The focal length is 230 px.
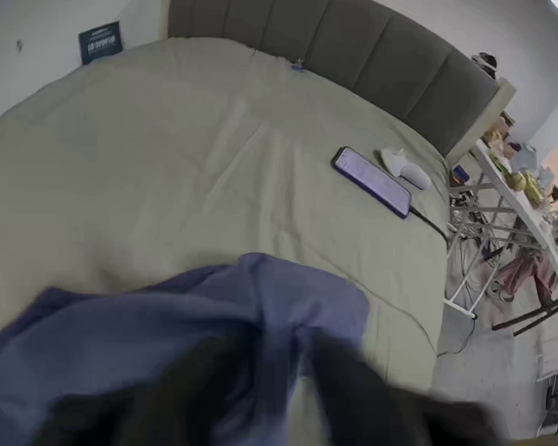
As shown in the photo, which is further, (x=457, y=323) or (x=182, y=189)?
(x=457, y=323)

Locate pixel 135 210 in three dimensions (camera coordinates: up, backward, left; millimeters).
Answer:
(16, -220, 160)

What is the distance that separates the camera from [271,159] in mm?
323

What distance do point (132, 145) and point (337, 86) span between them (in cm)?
51.1

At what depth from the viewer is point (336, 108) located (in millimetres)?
472

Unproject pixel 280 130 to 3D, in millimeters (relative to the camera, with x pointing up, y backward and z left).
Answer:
(159, -369, -2)

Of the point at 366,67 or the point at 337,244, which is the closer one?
the point at 337,244

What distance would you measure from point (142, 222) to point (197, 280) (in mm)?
94

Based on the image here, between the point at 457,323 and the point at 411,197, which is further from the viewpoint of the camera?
the point at 457,323

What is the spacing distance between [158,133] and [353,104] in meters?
0.448

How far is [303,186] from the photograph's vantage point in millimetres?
313

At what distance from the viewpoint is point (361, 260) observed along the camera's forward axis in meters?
0.276

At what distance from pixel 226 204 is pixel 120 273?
139 mm

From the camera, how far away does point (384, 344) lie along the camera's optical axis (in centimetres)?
21.9

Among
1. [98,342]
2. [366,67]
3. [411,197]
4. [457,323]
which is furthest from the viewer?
[457,323]

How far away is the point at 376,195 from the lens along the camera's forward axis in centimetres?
36.0

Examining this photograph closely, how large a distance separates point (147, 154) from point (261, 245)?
0.203 meters

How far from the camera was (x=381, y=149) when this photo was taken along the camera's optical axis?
0.431 metres

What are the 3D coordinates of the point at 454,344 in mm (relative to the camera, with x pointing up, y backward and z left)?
(-761, -1013, -1137)

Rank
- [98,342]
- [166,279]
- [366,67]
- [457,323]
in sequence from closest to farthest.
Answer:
1. [98,342]
2. [166,279]
3. [366,67]
4. [457,323]

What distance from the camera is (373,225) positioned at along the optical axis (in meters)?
0.320

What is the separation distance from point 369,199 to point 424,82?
0.405 m

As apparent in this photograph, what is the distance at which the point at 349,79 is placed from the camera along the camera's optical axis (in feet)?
1.698
